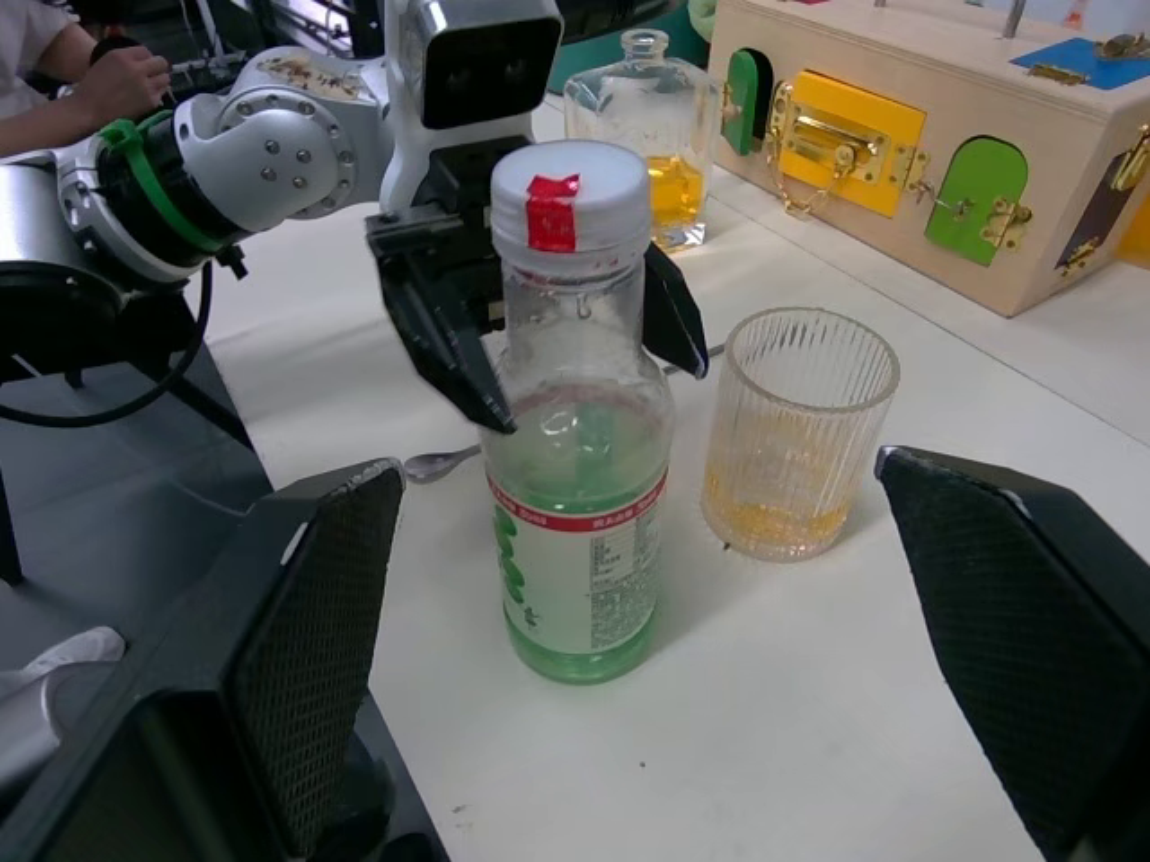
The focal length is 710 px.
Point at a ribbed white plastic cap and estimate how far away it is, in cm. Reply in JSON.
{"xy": [570, 200], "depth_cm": 15.6}
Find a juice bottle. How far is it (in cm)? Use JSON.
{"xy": [577, 521], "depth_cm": 21.4}
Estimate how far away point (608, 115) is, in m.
0.45
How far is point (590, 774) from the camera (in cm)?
25.1
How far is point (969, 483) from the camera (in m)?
0.08
